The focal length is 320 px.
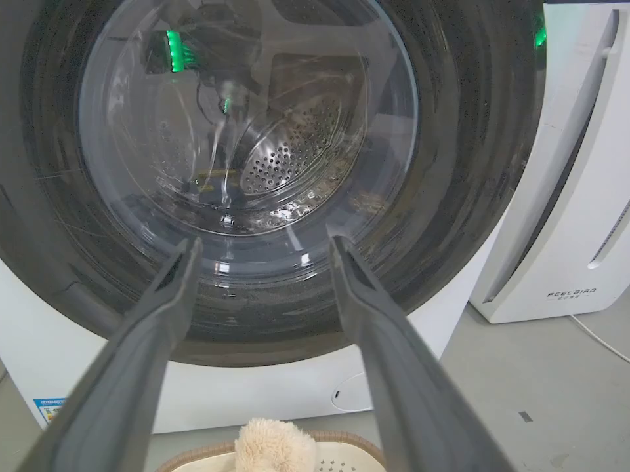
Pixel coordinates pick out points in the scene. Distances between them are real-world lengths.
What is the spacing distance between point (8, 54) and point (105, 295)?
0.21 meters

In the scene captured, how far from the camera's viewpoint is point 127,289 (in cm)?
29.8

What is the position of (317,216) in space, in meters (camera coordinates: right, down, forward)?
(0.001, -0.023, 0.383)

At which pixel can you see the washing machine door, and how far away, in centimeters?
(249, 130), 31.6 centimeters

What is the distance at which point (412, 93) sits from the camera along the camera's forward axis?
0.996 feet

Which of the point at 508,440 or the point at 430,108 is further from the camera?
the point at 508,440

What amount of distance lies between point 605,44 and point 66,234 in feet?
2.63

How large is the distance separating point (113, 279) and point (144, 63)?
0.663ft

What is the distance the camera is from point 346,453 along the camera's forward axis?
404 mm

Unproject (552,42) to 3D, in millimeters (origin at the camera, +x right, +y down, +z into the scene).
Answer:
(218, -178, 306)

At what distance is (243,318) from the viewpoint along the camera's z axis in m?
0.36

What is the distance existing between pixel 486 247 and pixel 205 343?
35.7 centimetres

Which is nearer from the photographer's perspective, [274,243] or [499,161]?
[499,161]

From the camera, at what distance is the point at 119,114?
260 mm

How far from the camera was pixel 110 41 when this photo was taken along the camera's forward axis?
0.23m

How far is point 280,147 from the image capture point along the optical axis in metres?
0.34

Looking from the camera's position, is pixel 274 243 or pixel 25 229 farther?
pixel 274 243

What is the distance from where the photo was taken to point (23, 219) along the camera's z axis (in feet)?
0.77
